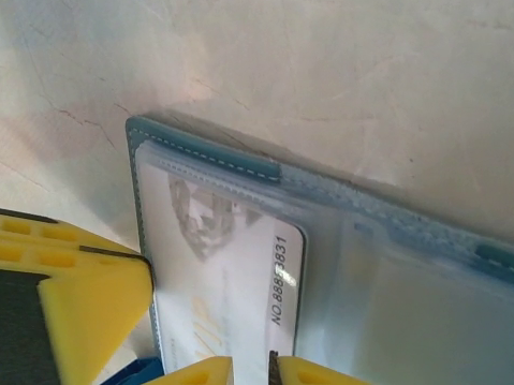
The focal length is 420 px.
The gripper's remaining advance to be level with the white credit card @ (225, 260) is 0.023 metres.
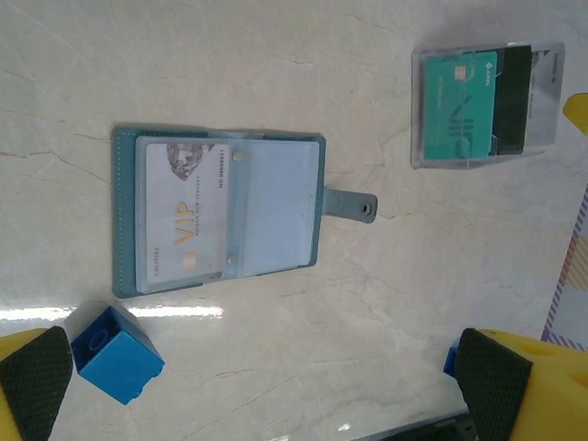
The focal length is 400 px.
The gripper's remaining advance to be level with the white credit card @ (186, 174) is 0.156 metres.
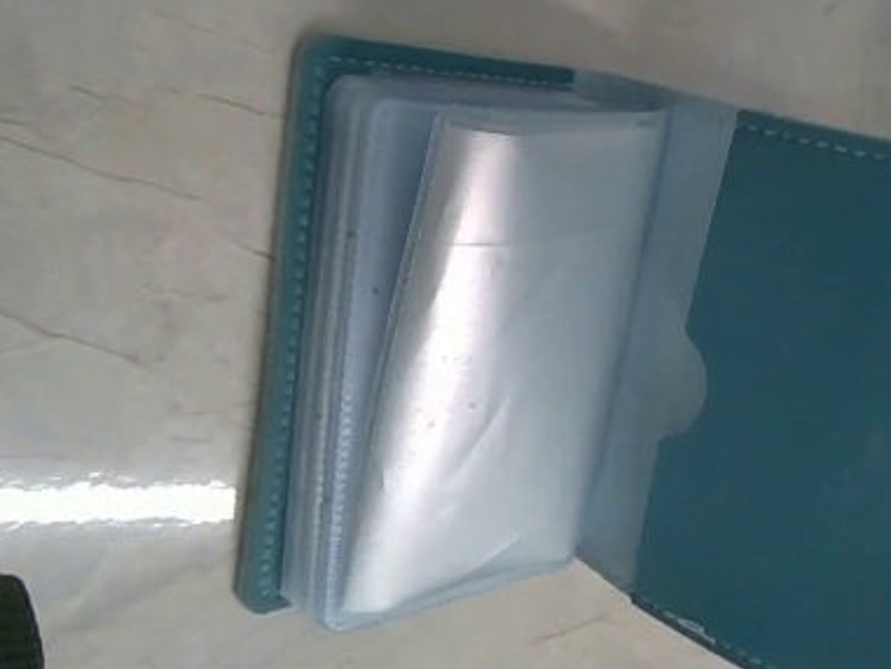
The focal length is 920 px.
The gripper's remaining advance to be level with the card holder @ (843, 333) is 0.064 metres.
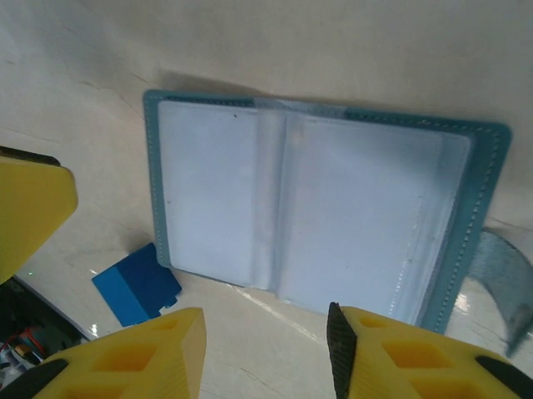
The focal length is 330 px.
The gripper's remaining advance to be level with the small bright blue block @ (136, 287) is 0.085 metres.
